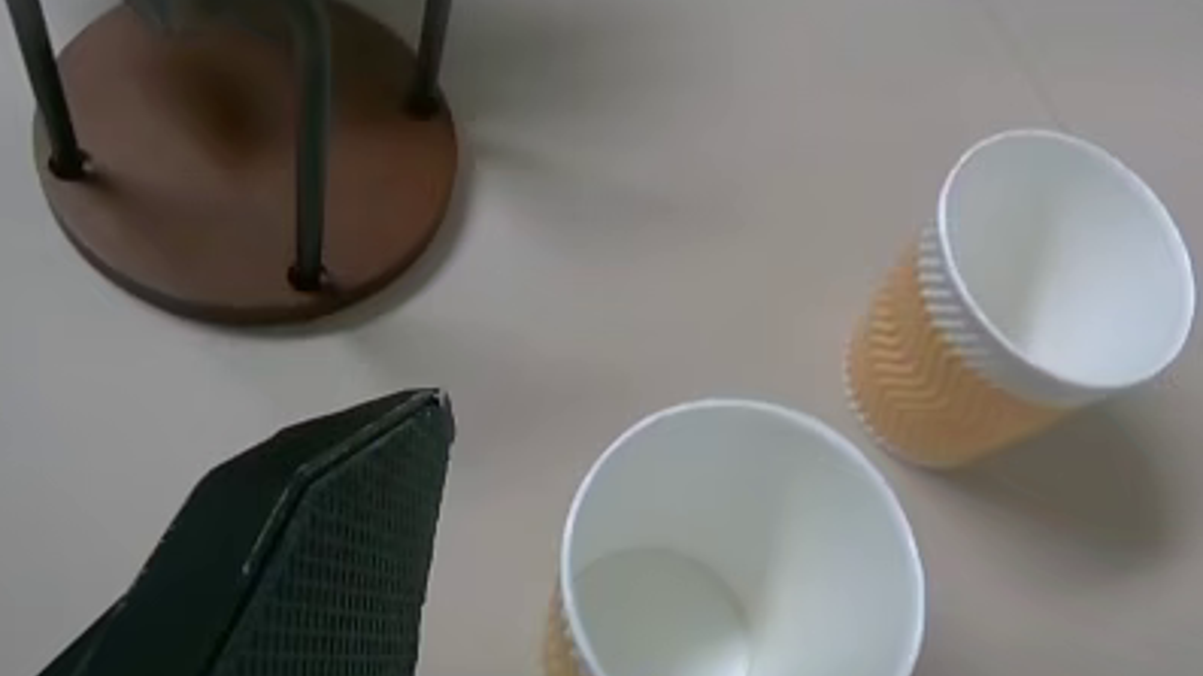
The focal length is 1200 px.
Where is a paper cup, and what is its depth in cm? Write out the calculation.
Pixel: (1046, 292)
Edges: (845, 364), (1169, 212)
Size in pixels = √((1169 - 845)² + (364 - 212)²) = 358 px
Actual size ≈ 10.2 cm
Depth = focal length · actual size / size in pixels = 1200 · 10.2 / 358 = 34.2 cm
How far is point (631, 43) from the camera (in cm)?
38.3
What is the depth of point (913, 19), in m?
0.437
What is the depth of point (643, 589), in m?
0.309
